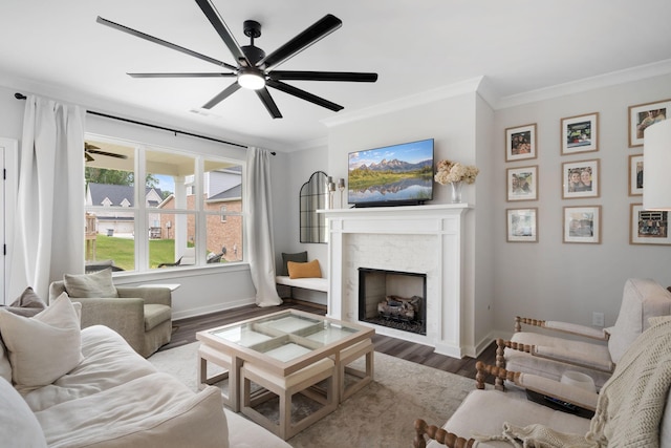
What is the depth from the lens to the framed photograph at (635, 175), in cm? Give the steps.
Edges: (635, 154), (635, 195)
Physical span across the view ≈ 36.7 cm
Apparent span = 195 − 154 = 41 px
Focal length ≈ 320 px
Distance = focal length × physical span ÷ apparent span = 320 × 36.7 ÷ 41 = 286.4 cm
